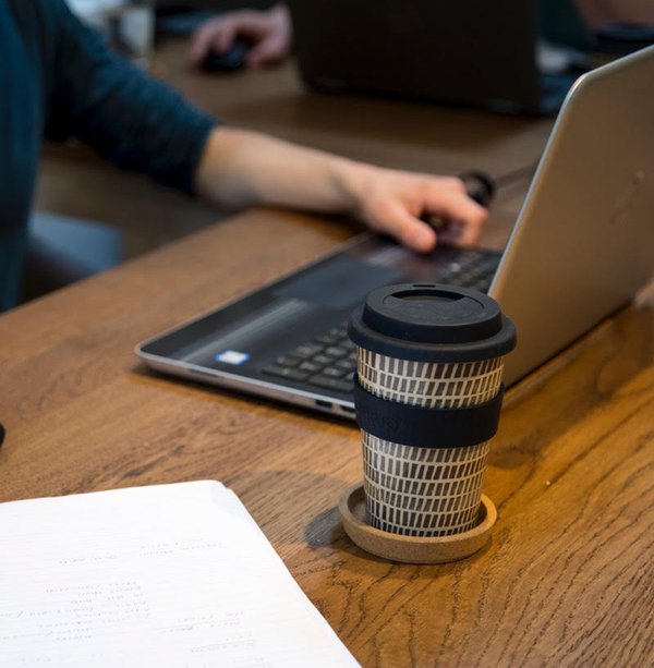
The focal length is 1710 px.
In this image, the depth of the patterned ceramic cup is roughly 97.8 cm.
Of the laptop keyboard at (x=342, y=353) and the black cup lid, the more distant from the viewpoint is the laptop keyboard.
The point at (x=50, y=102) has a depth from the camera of 187.3 cm.
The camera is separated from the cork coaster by 102.2 cm.
